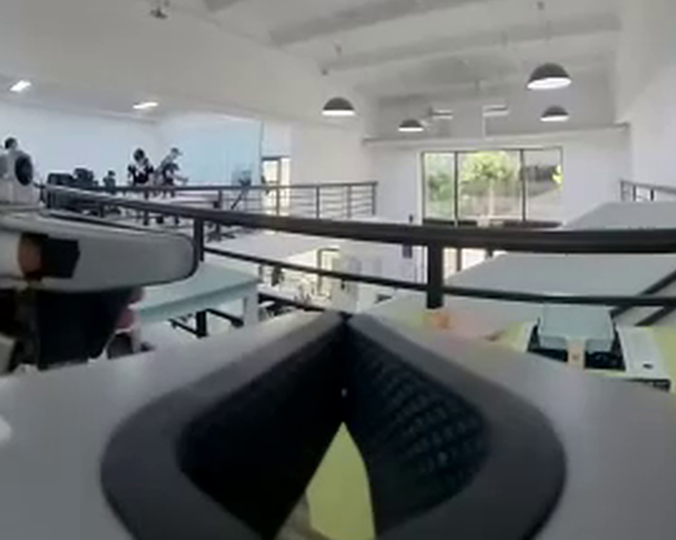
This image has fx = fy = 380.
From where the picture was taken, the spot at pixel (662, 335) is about 2.8 ft away.
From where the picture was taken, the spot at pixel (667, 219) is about 6.5 ft away.
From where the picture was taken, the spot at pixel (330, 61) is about 19.8 ft away.
